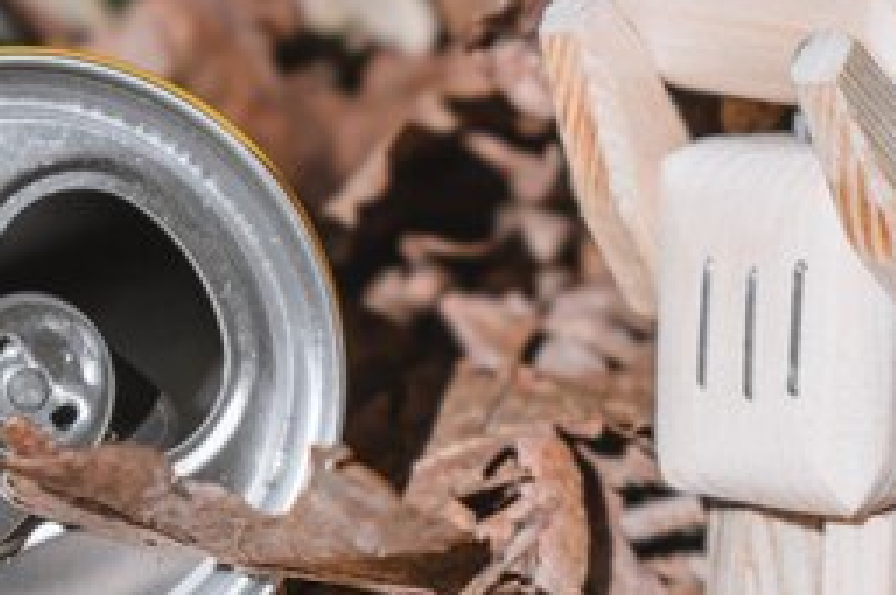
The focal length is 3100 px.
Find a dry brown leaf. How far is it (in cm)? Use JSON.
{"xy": [236, 530], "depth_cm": 25.3}
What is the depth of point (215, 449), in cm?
26.7
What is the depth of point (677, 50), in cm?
26.2
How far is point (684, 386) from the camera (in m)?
0.259
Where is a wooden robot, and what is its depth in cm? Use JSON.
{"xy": [873, 40], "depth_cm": 24.8}
